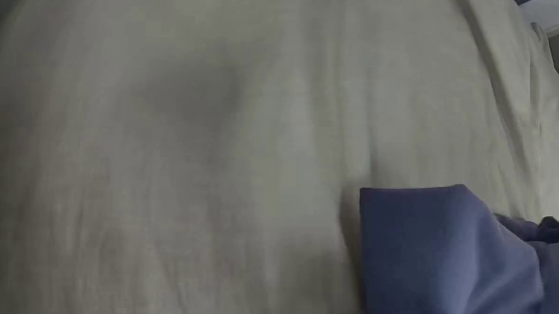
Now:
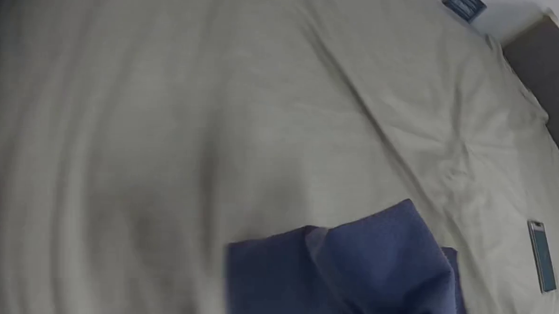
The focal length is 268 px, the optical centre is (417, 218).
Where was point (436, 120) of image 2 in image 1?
[523, 86]
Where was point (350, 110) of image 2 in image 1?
[470, 36]
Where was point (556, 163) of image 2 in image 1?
out of view
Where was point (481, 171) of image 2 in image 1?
[547, 153]
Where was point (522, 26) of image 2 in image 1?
out of view
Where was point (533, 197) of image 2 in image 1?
out of view
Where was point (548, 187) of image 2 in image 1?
out of view
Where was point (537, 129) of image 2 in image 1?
out of view
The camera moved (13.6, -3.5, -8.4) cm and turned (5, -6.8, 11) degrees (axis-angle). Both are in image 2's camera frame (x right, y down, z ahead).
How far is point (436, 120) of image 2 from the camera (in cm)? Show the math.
Same point in image 1: (523, 86)
Lens distortion: too large to triangulate
Estimated depth ≈ 44.8 cm
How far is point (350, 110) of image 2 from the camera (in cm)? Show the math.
Same point in image 1: (470, 36)
Lens distortion: too large to triangulate
Estimated depth ≈ 32.8 cm
